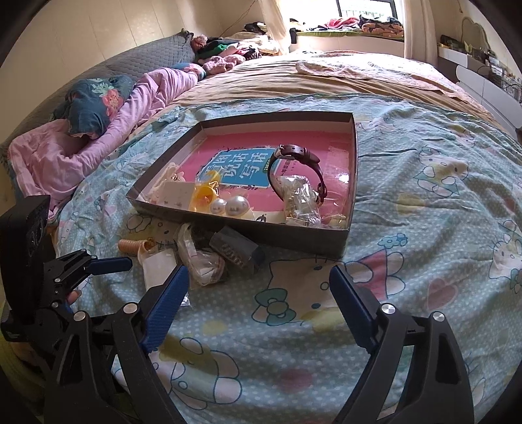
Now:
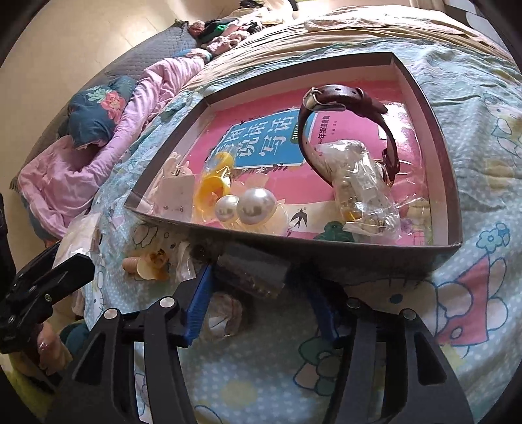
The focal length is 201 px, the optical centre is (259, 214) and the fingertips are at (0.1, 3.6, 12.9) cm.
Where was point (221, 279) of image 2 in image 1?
[213, 247]
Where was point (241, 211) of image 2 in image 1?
[228, 208]
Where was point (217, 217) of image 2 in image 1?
[210, 211]
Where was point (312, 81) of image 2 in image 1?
[287, 127]
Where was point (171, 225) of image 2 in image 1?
[167, 216]
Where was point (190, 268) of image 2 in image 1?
[189, 240]
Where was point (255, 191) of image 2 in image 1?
[237, 197]
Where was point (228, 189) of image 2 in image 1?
[216, 196]
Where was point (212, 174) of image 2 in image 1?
[205, 184]
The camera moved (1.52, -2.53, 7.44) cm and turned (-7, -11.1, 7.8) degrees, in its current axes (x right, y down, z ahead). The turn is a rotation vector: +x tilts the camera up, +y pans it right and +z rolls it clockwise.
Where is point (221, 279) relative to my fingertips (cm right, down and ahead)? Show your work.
Same point in image 1: (213, 247)
Lens distortion: small
With the camera's turn undone = (213, 247) rotated by (7, 11.1, -7.8) degrees = (256, 225)
Disparity in y = 225 - 279 = -54 px
Pixels from centre = 225 - 214 = 11 px
Depth = (focal length × move down - pixels from centre × move ahead) / disparity = (201 × (-2.53) - 11 × 7.44) / (-54) = (-508.53 - 81.84) / (-54) = -590.37 / (-54) = 10.9 cm
Right of the camera ≈ -2.1 cm
Down from the camera ≈ 3.7 cm
Offset = (right, down, depth) - fingertips = (-2.1, 3.7, 10.9) - (0.1, 3.6, 12.9) = (-2.2, 0.1, -2.0) cm
Between the fingers? maybe
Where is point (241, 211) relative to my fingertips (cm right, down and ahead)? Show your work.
Same point in image 1: (228, 208)
Lens distortion: small
With the camera's turn undone = (228, 208) rotated by (7, 11.1, -7.8) degrees = (265, 185)
Disparity in y = 185 - 211 = -26 px
Pixels from centre = 185 - 214 = -29 px
Depth = (focal length × move down - pixels from centre × move ahead) / disparity = (201 × (-2.53) - (-29) × 7.44) / (-26) = (-508.53 - (-215.76)) / (-26) = -292.77 / (-26) = 11.3 cm
Right of the camera = (x - centre x) × depth / focal length = (241 - 259) × 11.3 / 201 = -1.0 cm
Down from the camera = (y - centre y) × depth / focal length = (211 - 214) × 11.3 / 201 = -0.2 cm
Offset = (right, down, depth) - fingertips = (-1.0, -0.2, 11.3) - (0.1, 3.6, 12.9) = (-1.1, -3.8, -1.6) cm
Between the fingers? no
